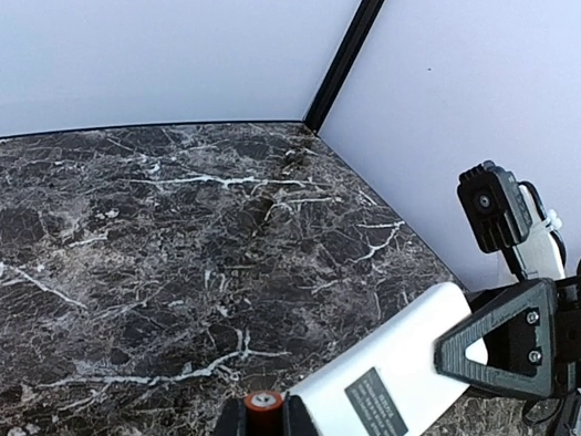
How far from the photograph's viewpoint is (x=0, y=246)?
29.3 cm

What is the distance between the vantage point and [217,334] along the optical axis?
340 mm

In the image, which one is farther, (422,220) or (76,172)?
(422,220)

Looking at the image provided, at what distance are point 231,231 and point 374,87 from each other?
18.16 inches

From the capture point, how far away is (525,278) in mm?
204

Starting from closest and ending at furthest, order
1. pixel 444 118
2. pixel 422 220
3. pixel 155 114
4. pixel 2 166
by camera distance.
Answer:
pixel 2 166, pixel 155 114, pixel 444 118, pixel 422 220

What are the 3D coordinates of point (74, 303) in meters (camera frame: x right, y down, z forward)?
(-0.191, 0.078, 0.295)

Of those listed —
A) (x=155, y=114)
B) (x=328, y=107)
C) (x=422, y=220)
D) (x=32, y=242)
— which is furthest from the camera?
(x=328, y=107)

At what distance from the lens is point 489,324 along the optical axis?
16.4cm

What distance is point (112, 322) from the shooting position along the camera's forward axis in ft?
0.98

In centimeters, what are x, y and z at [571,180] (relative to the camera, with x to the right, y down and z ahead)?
(44.5, -5.5, 48.6)

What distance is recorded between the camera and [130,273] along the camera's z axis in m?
0.34

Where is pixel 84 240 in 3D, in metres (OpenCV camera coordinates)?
(-0.209, 0.024, 0.347)

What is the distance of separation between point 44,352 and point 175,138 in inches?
14.76

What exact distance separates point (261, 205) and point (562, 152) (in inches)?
18.83

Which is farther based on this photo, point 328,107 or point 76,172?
point 328,107

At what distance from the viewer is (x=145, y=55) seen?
490 mm

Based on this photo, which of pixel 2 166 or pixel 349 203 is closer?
pixel 2 166

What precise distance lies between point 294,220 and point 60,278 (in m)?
0.31

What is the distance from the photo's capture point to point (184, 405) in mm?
275

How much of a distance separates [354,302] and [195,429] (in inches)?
9.68

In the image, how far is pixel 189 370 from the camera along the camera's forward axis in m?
0.30

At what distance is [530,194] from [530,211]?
11 millimetres
